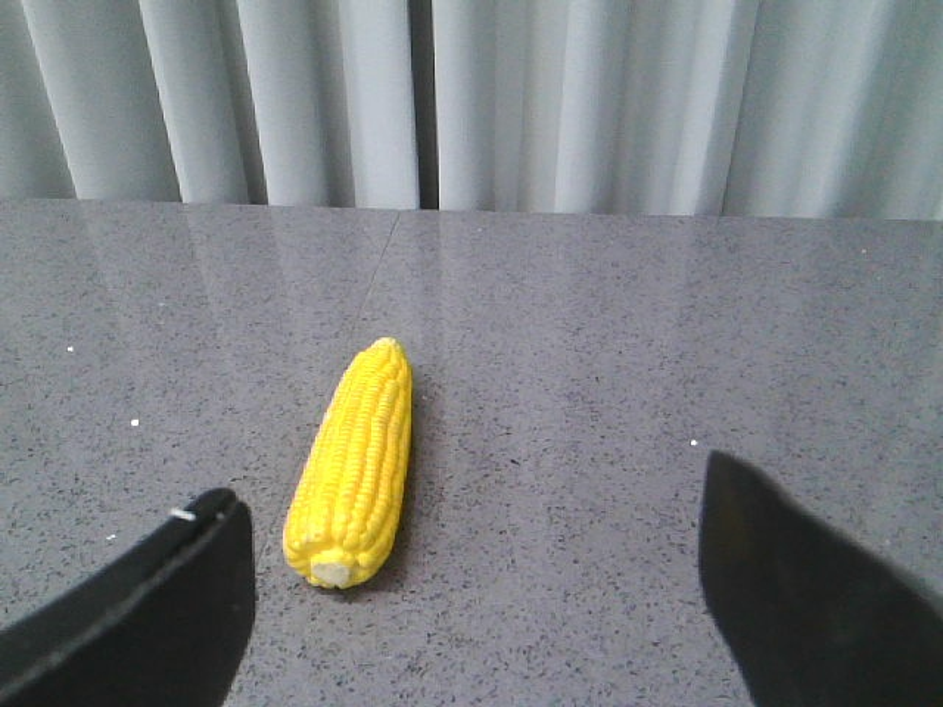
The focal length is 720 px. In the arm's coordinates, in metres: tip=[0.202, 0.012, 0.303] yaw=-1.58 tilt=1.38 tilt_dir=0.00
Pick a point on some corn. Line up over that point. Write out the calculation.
Corn: pixel (355, 461)
Spot straight below the gripper: below the image
Gap right in the image ≈ -0.066 m
Gap up in the image ≈ 0.182 m
Image right, in the arm's axes = (cos(yaw), sin(yaw)) = (cos(-1.58), sin(-1.58)) = (-0.009, -1.000)
Image up, in the arm's axes = (-sin(yaw), cos(yaw)) = (1.000, -0.009)
Move = gap right × image right + gap up × image up = -0.066 × (-0.009, -1.000) + 0.182 × (1.000, -0.009) = (0.183, 0.064) m
New position = tip + move = (0.202, 0.012) + (0.183, 0.064) = (0.385, 0.076) m
Length of the move = √(0.183² + 0.064²) = 0.194 m
Lined up already (within 0.02 m)? 0.194 ≥ 0.02, so no
